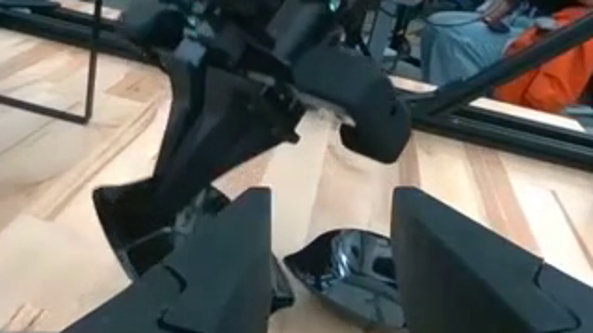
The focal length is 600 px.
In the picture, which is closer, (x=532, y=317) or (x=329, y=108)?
(x=532, y=317)

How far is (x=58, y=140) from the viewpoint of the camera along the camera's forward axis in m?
0.477

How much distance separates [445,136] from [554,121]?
0.191m

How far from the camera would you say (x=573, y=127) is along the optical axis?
75.2 centimetres

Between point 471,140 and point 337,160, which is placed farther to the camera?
point 471,140

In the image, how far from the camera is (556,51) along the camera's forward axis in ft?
1.974

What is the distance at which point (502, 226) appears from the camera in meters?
0.506

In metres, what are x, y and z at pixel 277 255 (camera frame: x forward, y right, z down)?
(0.402, -0.013, 0.058)

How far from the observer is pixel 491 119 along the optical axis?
2.269ft

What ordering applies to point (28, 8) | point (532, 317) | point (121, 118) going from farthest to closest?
1. point (28, 8)
2. point (121, 118)
3. point (532, 317)

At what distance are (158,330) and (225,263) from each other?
0.017 meters

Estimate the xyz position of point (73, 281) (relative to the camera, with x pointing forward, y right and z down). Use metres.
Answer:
(0.339, -0.125, 0.064)

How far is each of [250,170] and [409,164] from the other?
16.5 cm

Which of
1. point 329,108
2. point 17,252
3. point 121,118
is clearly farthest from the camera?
point 121,118

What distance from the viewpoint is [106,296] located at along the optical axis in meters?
0.335

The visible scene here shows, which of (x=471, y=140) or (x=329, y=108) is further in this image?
(x=471, y=140)

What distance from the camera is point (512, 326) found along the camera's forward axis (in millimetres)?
65

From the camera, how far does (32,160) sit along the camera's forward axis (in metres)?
0.442

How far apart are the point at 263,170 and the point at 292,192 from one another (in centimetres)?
4.0

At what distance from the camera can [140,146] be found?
50.1cm

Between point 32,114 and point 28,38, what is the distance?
219 millimetres

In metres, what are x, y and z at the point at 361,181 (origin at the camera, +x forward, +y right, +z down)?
(0.526, 0.056, 0.012)
